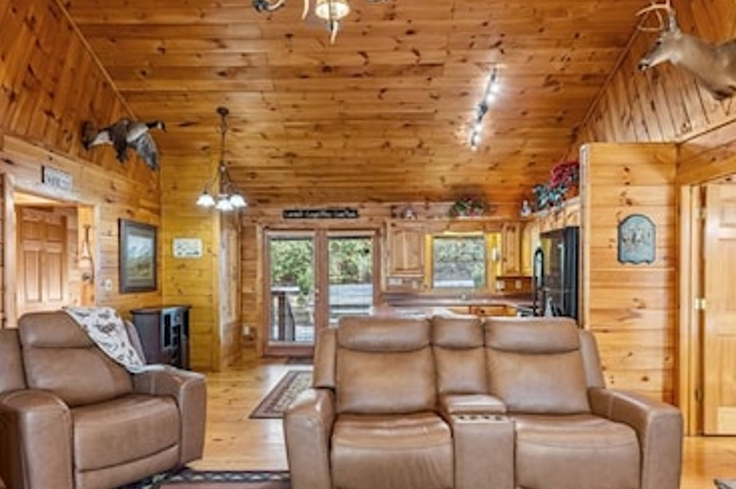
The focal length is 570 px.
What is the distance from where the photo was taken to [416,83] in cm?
558

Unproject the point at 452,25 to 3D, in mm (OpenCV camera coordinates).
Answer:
(692, -1802, 4868)

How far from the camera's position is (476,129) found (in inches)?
247

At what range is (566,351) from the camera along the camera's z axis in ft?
10.8

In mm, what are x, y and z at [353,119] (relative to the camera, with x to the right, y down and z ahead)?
(-157, -1310, 6137)

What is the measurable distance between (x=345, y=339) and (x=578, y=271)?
229 centimetres

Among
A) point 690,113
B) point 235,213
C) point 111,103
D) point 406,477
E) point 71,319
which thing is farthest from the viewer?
point 235,213

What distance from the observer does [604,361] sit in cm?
440

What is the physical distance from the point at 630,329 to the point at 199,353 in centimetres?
482

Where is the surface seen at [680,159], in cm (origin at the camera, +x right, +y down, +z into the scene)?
(237, -63, 441)

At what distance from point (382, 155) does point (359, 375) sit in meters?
4.12

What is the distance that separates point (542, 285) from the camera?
578 centimetres

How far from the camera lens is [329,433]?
272 cm

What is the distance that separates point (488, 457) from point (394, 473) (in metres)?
0.45

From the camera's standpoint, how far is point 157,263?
22.3ft

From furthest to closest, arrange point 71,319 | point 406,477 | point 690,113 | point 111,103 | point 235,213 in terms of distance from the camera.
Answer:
point 235,213
point 111,103
point 690,113
point 71,319
point 406,477

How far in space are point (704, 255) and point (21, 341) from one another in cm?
472

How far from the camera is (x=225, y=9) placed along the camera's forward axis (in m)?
4.64

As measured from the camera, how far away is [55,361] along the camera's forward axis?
3.29m

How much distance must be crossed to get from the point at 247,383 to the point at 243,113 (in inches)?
114

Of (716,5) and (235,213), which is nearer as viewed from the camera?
(716,5)

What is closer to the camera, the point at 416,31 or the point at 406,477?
the point at 406,477

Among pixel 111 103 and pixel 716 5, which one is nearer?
pixel 716 5
